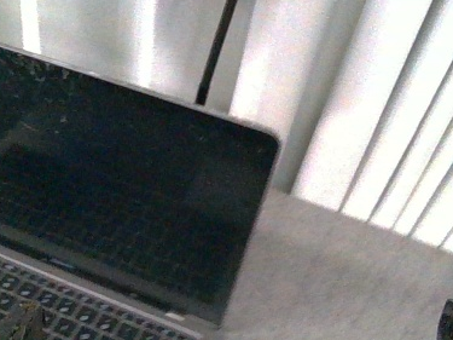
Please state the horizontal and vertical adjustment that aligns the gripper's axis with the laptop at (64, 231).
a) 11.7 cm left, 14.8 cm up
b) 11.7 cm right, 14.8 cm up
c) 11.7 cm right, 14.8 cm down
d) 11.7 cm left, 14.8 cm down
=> d
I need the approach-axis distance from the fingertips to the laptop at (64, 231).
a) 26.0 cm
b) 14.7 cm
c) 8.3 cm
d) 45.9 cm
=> a
